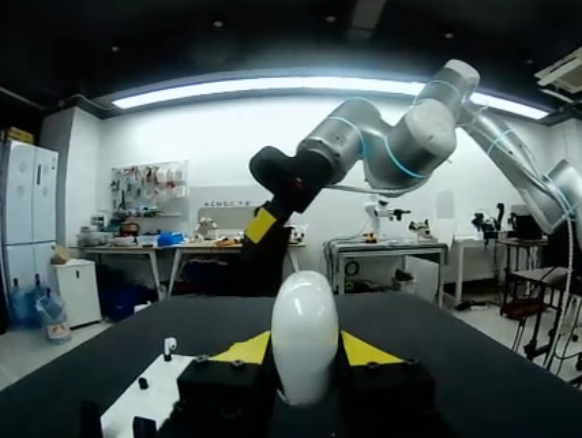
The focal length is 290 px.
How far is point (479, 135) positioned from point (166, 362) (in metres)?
0.80

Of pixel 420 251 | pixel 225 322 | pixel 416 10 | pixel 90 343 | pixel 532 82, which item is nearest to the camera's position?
pixel 90 343

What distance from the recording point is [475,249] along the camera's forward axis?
9.998 feet

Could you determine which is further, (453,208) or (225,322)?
(453,208)

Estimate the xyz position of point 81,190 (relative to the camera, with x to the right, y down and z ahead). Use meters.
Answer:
(-2.749, -0.388, 3.013)

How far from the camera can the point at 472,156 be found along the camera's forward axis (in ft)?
9.97

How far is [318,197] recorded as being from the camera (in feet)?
10.09

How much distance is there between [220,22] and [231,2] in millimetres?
292

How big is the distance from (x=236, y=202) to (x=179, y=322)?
2702 mm

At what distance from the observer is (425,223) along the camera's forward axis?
244.2 cm

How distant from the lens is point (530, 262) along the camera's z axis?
242.5 cm

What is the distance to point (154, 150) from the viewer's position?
3.29m

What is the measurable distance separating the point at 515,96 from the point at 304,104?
9.314ft

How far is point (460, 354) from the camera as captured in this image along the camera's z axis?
0.34 meters

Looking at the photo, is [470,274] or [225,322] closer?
[225,322]

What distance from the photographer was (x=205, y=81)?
110.17 inches

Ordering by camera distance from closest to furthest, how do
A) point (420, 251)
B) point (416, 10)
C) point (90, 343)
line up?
point (90, 343) → point (420, 251) → point (416, 10)

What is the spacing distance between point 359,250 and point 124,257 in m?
2.71

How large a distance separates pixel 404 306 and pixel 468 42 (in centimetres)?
382.3

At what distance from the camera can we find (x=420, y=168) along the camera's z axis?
415 millimetres

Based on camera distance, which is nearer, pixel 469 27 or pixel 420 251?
pixel 420 251

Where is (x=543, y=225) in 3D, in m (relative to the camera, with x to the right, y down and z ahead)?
(0.566, 0.011, 0.464)

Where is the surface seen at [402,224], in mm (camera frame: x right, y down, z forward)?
(1110, 51, 2715)
